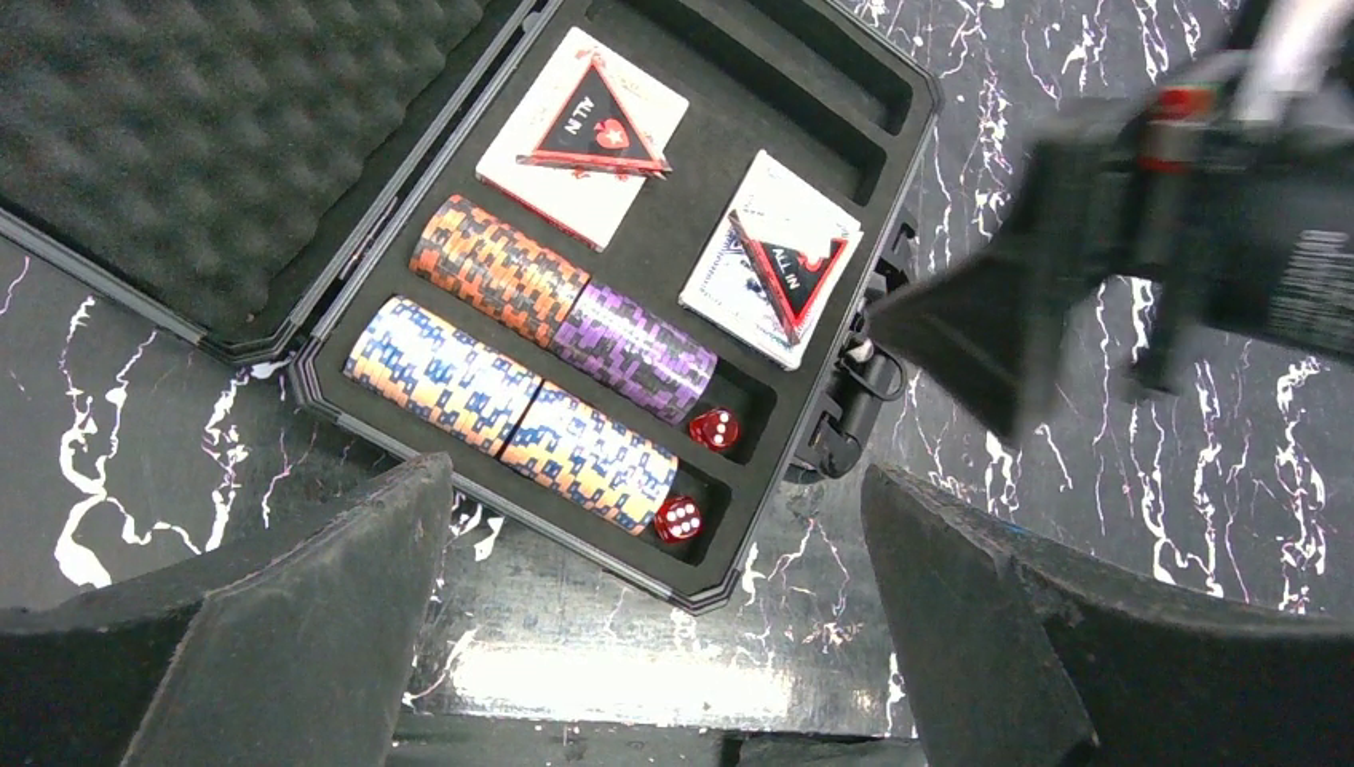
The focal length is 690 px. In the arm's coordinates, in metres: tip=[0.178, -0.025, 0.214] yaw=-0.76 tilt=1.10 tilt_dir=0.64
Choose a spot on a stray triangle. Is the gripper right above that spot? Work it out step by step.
Stray triangle: pixel (594, 139)
Going straight down, the gripper lands at: (540, 497)
Offset right in the image: about 0.015 m
Offset up in the image: about 0.159 m
Image right, in the arm's axes = (cos(yaw), sin(yaw)) = (cos(-0.76), sin(-0.76)) = (0.725, -0.689)
Image up, in the arm's axes = (-sin(yaw), cos(yaw)) = (0.689, 0.725)
Move = offset right * image right + offset up * image up = 0.015 * (0.725, -0.689) + 0.159 * (0.689, 0.725) = (0.120, 0.105) m
New position = tip + move = (0.178, -0.025) + (0.120, 0.105) = (0.298, 0.080) m
Length of the move = sqrt(0.120^2 + 0.105^2) = 0.159 m
Lined up (within 0.02 m)? 0.159 >= 0.02, so no
